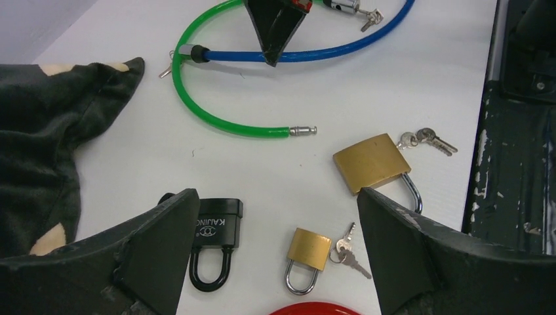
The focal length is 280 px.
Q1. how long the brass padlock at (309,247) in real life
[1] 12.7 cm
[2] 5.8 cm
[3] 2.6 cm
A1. 2

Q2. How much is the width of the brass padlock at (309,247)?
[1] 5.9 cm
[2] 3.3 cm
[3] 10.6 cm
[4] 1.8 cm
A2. 2

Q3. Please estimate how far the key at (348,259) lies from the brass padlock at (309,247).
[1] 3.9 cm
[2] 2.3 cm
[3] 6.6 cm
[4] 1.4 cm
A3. 1

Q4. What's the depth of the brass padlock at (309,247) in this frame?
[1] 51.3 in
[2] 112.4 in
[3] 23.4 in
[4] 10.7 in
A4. 4

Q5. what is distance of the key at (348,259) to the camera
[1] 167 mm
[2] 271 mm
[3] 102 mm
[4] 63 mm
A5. 2

